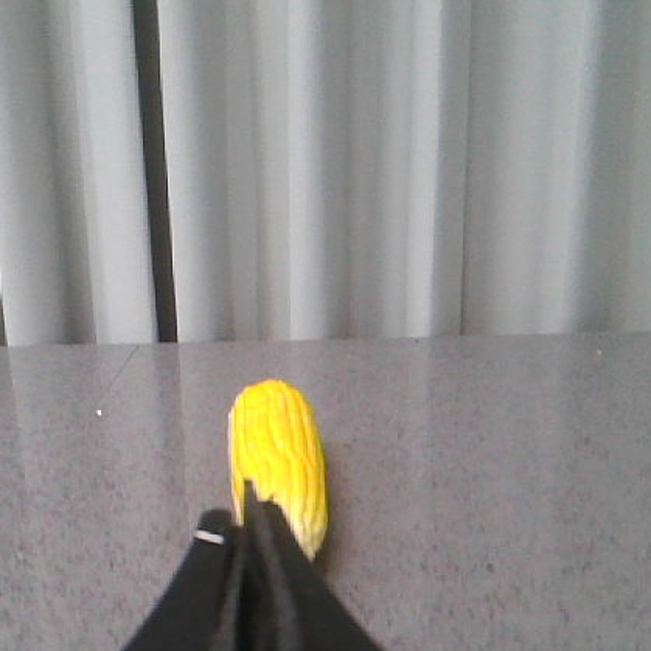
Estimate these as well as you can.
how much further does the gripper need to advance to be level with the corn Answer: 0.243 m.
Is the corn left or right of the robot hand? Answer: Right.
